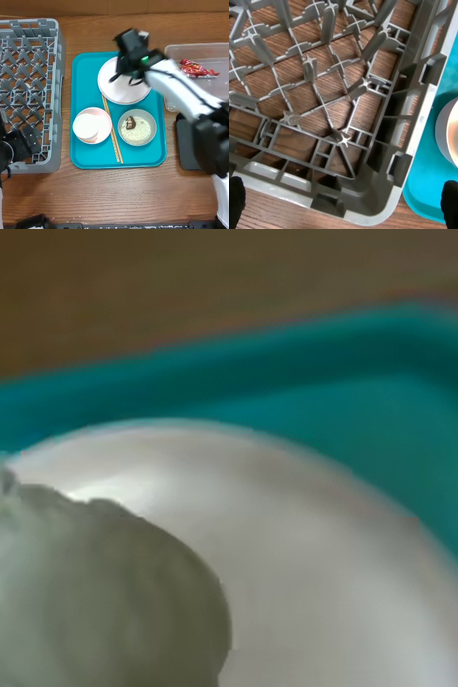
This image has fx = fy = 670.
How far from the camera would you say the surface at 94,488 is, in inches? A rough figure will do. Answer in a sentence.
Answer: It's about 7 in away.
Relative to the camera, is the surface at 378,615 farther off than the surface at 137,302? Answer yes or no.
Answer: no
How far does the camera sit from the surface at 386,402, in inches? A rough figure will do. Tell me briefly.
Answer: Maybe 8 in.
How far is the surface at 137,302 from the surface at 255,509, in inches? A rough figure will do. Answer in a sentence.
Answer: That's roughly 3 in.
